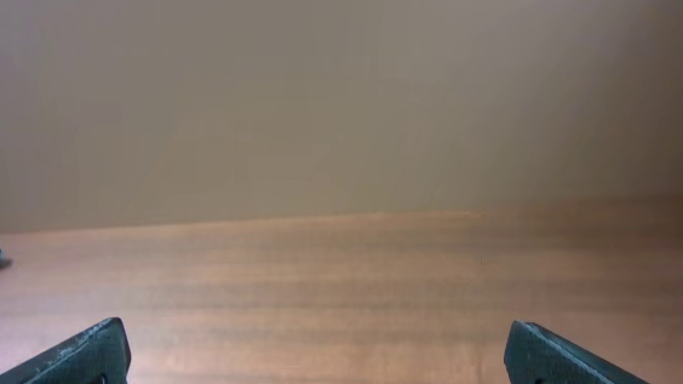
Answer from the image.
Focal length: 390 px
[request] Find the distance between pixel 81,148 and the camera. In mm, please.
[reply] Pixel 81,148 lies at roughly 643 mm from the camera.
[request] If you measured from the camera, how much farther would pixel 49,173 be than pixel 309,242? In mm, please.
[reply] The distance from the camera to pixel 49,173 minus the distance to pixel 309,242 comes out to 90 mm.
[request] Between pixel 554,377 and pixel 12,308, how much farther out is the latter? In mm, please.
[reply] The camera's distance to pixel 12,308 is greater than its distance to pixel 554,377 by 427 mm.
[request] Would you say pixel 188,301 is behind pixel 67,18, depth-wise, from the camera's view? Write 1 for yes and 0 for no.
[reply] 0
[request] Distance, pixel 49,173 to pixel 81,148? In mm, please.
[reply] The distance separating pixel 49,173 and pixel 81,148 is roughly 94 mm.
[request] Give me the direct distance from pixel 309,242 to pixel 67,18. In mm, please.
[reply] The segment joining pixel 309,242 and pixel 67,18 has a length of 482 mm.
